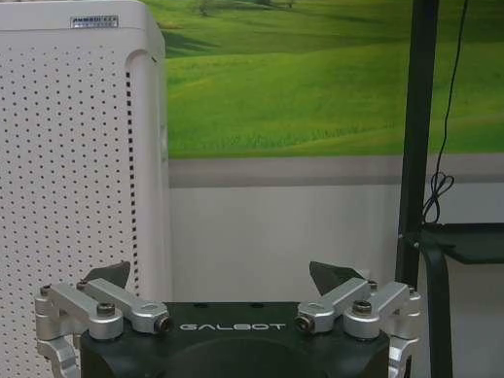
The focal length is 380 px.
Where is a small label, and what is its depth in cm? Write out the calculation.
Position in the image: (86, 20)
Edge pixels: (71, 22), (118, 21)
Span in the image = √((118 − 71)² + (22 − 21)²) = 47 px
Actual span ≈ 6.8 cm
Distance from the camera = focal length × actual span / span in the image = 380 × 6.8 / 47 = 55.0 cm
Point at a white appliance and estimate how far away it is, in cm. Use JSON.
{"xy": [27, 131], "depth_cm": 57.6}
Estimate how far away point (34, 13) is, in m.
0.55
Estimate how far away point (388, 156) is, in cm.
107.0
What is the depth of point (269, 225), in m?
1.12
